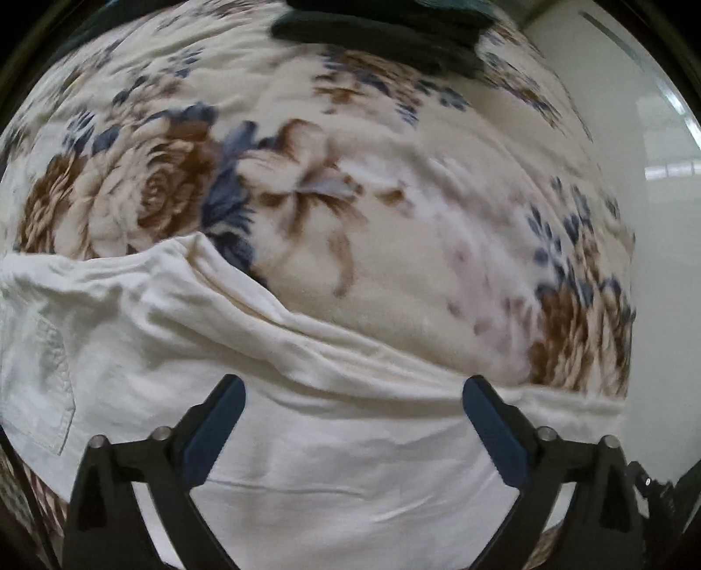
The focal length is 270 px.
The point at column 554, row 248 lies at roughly 22.3 cm from the camera.
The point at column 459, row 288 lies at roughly 19.0 cm from the camera.
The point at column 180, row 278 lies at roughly 14.8 cm from the camera.
